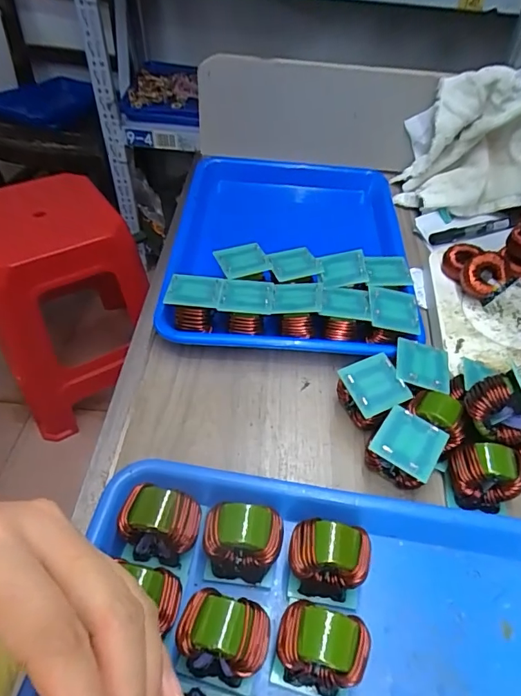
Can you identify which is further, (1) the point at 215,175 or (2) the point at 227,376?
(1) the point at 215,175

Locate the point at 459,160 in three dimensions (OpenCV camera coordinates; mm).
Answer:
(257, -241, 601)

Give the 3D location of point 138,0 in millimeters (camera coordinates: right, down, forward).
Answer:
(-353, -1010, 1423)

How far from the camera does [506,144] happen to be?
595mm

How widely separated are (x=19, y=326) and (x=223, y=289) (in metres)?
0.761

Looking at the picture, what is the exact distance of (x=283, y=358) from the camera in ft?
1.437

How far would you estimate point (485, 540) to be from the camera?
30.5 centimetres

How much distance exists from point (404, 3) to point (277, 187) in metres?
0.767

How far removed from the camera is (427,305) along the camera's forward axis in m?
0.497

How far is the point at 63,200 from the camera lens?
3.545 feet

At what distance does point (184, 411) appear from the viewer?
395 millimetres

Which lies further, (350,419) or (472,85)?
(472,85)

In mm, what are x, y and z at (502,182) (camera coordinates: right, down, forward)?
(315, -215, 601)

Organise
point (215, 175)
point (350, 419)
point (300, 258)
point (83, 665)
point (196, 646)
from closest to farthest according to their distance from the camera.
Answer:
point (83, 665), point (196, 646), point (350, 419), point (300, 258), point (215, 175)

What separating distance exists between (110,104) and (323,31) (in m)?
0.605

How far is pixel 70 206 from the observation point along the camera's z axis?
3.495 feet

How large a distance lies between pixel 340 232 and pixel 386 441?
1.460 feet

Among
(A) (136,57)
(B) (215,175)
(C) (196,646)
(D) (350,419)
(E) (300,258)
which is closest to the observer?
(C) (196,646)

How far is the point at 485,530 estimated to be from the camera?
302 mm

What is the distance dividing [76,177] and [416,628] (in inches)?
45.66

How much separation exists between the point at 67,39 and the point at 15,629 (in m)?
1.967

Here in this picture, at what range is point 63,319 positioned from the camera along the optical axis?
1.812 m

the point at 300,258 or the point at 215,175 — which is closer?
the point at 300,258
